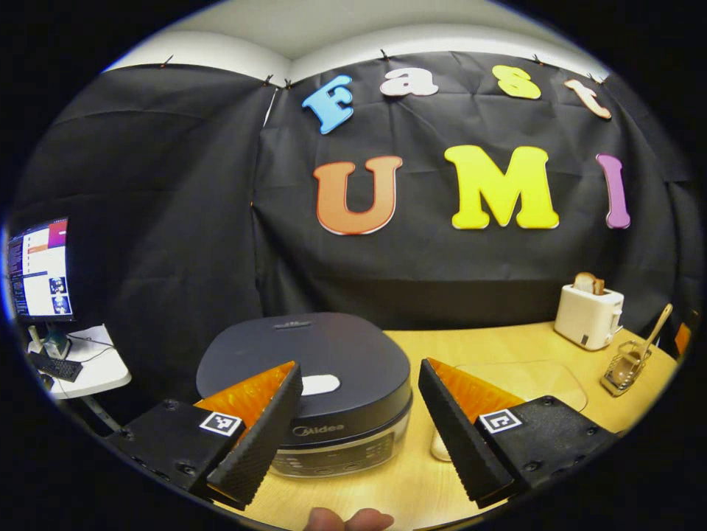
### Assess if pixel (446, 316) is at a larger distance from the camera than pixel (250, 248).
no

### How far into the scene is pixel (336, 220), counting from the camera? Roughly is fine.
about 748 millimeters

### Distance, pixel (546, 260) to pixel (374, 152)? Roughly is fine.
about 671 millimeters

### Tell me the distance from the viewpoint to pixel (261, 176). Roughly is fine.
about 846 millimeters

